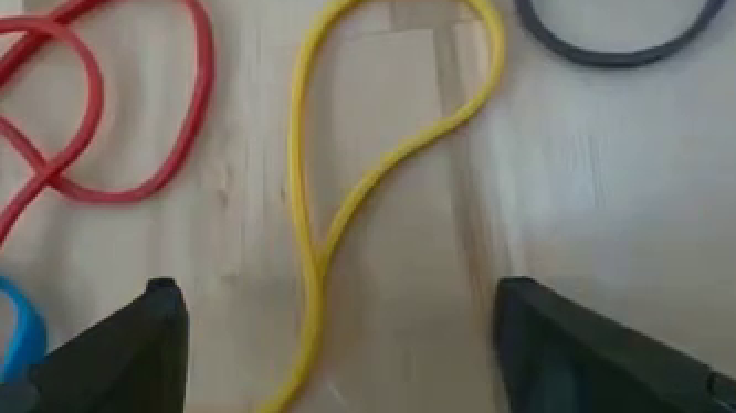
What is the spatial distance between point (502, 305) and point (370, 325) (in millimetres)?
21

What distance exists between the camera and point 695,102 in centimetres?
11.4

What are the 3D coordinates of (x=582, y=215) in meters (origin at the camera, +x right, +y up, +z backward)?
(0.032, -0.001, -0.114)

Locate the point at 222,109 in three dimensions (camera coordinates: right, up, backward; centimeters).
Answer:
(-2.5, 1.6, -11.8)

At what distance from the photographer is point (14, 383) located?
0.07m

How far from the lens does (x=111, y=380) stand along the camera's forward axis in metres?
0.07

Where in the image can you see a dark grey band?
[628,25]

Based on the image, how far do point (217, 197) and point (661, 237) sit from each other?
69 millimetres

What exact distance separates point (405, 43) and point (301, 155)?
2.5 cm

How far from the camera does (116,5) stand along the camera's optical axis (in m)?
0.12

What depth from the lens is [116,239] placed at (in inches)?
4.63

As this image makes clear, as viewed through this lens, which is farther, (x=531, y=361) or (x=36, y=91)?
(x=36, y=91)

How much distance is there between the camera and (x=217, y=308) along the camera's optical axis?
0.380 feet

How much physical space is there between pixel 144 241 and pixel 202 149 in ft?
0.06

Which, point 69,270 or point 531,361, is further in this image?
point 69,270

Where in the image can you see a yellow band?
(345, 202)

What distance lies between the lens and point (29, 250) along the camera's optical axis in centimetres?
11.8

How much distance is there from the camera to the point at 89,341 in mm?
80
